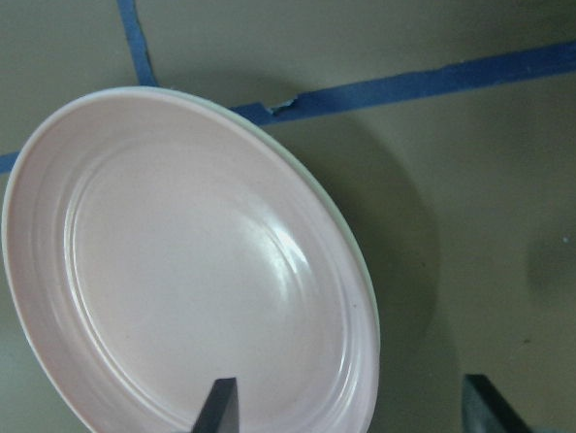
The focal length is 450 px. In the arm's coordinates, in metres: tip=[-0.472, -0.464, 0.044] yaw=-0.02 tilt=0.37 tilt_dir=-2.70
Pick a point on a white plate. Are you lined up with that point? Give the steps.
White plate: pixel (179, 257)
Where the gripper would land: (366, 352)
Gap right in the picture ≈ -0.099 m
Gap up in the picture ≈ 0.027 m
Picture right, in the arm's axes = (cos(yaw), sin(yaw)) = (cos(-0.02), sin(-0.02)) = (1.000, -0.020)
Picture up, in the arm's axes = (-sin(yaw), cos(yaw)) = (0.020, 1.000)
Move = gap right × picture right + gap up × picture up = -0.099 × (1.000, -0.020) + 0.027 × (0.020, 1.000) = (-0.098, 0.029) m
Target = tip + move = (-0.472, -0.464) + (-0.098, 0.029) = (-0.570, -0.435) m
Distance to move = √((-0.098)² + 0.029²) = 0.102 m
Lined up (within 0.02 m)? 0.102 ≥ 0.02, so no
